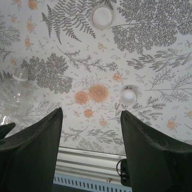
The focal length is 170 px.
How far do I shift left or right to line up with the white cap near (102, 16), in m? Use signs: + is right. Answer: 0.016
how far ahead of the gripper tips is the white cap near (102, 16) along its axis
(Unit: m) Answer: 0.215
